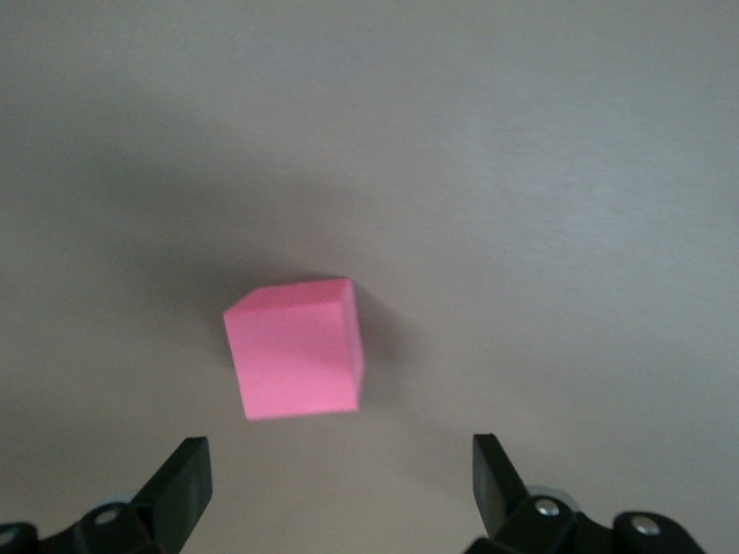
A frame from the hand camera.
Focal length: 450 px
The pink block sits 73 mm from the gripper's fingertips.
